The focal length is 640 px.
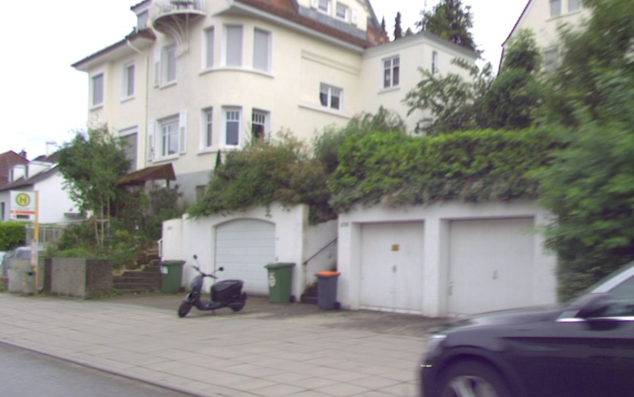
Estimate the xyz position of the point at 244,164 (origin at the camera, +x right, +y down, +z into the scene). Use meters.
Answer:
(-2.04, -0.96, 19.49)

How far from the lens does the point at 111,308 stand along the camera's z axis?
1685 cm

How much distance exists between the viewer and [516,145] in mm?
12653

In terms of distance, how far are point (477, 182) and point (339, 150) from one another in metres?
6.36

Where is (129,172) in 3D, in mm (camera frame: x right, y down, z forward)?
(-7208, -952, 26696)

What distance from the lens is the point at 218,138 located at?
84.7 feet

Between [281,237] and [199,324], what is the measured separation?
5.43m

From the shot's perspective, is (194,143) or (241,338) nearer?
(241,338)

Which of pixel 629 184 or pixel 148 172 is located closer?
pixel 629 184

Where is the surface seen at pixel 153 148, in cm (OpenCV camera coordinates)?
(-693, -206, 2942)

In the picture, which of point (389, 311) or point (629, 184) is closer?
point (629, 184)

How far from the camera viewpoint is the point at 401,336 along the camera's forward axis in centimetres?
1049

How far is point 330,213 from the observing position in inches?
726

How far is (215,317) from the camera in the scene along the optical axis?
14.4m

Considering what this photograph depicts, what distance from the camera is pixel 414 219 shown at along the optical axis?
1488 centimetres

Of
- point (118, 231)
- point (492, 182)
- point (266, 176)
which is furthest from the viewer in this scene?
point (118, 231)

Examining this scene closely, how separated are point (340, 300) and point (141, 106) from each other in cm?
1808

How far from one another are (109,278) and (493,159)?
13.4 meters

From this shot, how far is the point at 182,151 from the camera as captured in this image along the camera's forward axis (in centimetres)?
2747

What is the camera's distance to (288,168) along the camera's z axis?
18.3 meters

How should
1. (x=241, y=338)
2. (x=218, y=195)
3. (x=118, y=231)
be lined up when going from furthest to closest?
(x=118, y=231)
(x=218, y=195)
(x=241, y=338)

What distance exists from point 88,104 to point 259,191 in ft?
61.6

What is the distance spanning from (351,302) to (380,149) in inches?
148
